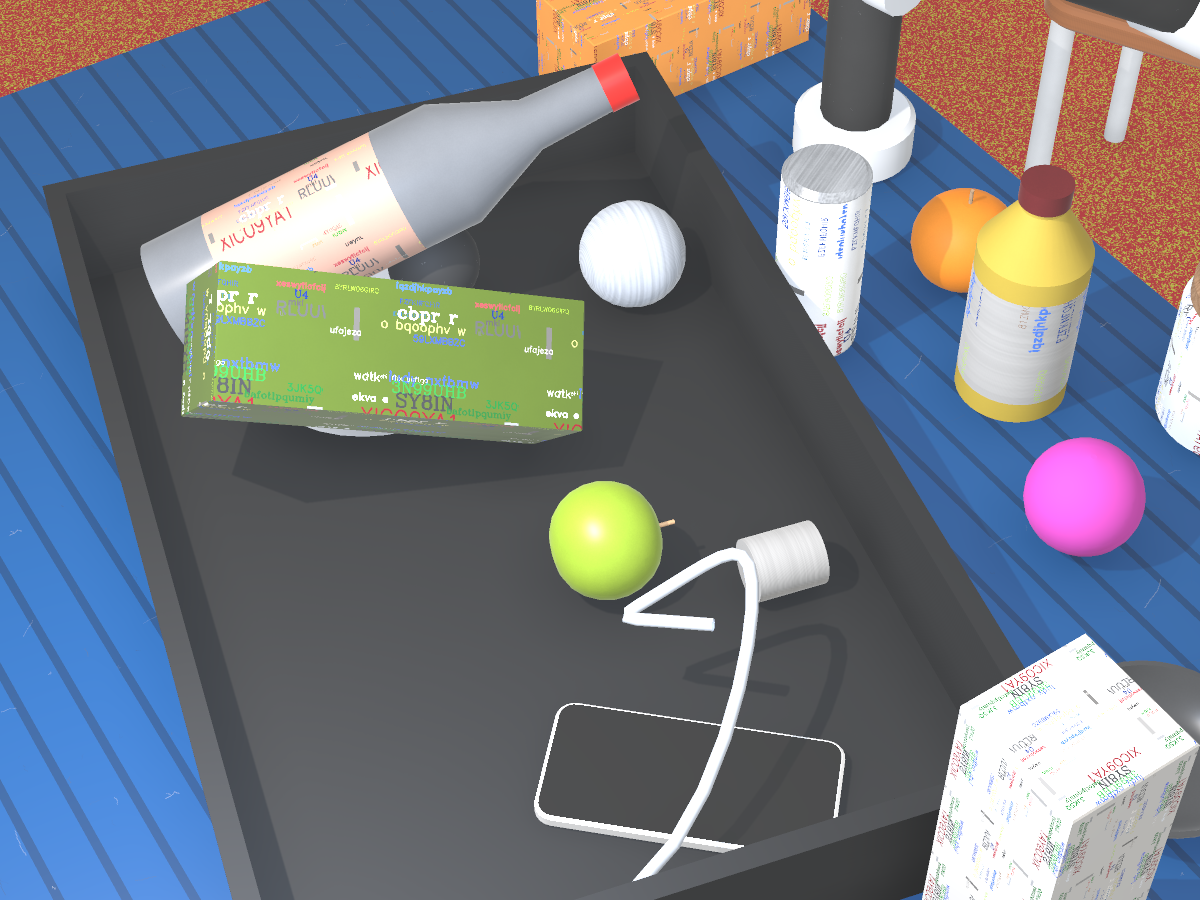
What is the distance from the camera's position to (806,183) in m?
1.203

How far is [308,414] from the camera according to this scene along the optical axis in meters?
1.137

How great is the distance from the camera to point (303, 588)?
1.171 metres

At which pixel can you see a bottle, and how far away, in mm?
[1025,302], 1187 mm

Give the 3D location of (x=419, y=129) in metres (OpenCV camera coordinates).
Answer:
(-0.104, -0.184, 1.201)

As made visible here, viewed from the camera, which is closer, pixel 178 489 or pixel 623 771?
pixel 623 771

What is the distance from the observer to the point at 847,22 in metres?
1.332

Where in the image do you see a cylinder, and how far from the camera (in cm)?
(787, 559), 114.0 cm

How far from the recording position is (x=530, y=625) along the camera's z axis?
1.152m

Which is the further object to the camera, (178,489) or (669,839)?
(178,489)

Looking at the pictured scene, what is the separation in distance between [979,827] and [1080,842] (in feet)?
0.201

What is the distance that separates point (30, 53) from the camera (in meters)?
2.999

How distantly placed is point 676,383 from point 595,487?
0.527 feet

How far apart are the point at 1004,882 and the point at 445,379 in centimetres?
42.3

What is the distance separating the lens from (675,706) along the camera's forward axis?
1.114m

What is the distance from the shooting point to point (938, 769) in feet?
3.562

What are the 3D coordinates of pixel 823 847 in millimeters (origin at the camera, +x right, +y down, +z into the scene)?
(104, 185, 973)

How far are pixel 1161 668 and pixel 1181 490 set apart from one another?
15.5 cm

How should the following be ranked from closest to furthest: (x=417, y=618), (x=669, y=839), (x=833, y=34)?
(x=669, y=839)
(x=417, y=618)
(x=833, y=34)
